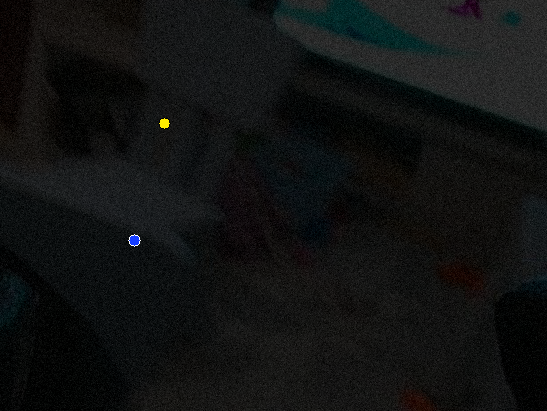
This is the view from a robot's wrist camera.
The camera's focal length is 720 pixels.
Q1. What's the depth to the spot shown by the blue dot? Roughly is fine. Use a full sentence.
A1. The spot shown by the blue dot lies at roughly 531 millimetres from the camera.

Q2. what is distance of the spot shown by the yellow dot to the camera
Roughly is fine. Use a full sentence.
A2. The z-distance from the camera to the spot shown by the yellow dot is 1493 millimetres.

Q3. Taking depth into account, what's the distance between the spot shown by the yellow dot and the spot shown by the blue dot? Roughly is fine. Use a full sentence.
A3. The straight-line distance between the spot shown by the yellow dot and the spot shown by the blue dot is 990 millimetres.

